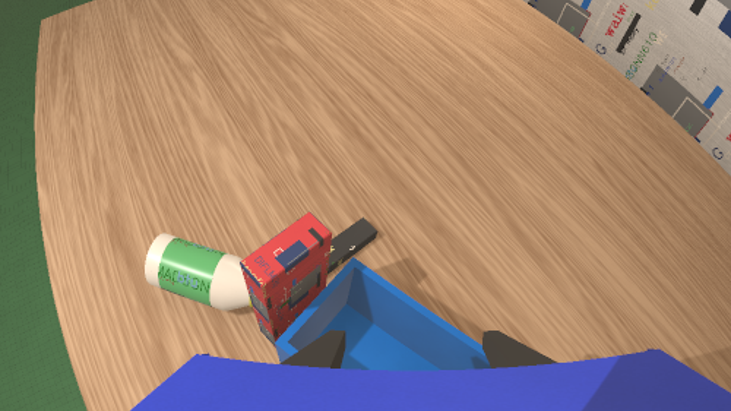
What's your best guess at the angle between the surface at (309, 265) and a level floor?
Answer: 90°.
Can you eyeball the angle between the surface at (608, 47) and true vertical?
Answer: 0°.
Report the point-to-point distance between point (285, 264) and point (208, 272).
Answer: 0.120 m.
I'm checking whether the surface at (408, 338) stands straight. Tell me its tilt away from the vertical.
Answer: 1°.
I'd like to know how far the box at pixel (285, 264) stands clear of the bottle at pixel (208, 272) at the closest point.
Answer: 0.006 m.
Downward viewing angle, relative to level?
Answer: 53°.
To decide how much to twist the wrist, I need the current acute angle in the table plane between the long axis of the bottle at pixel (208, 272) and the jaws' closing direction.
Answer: 9°.
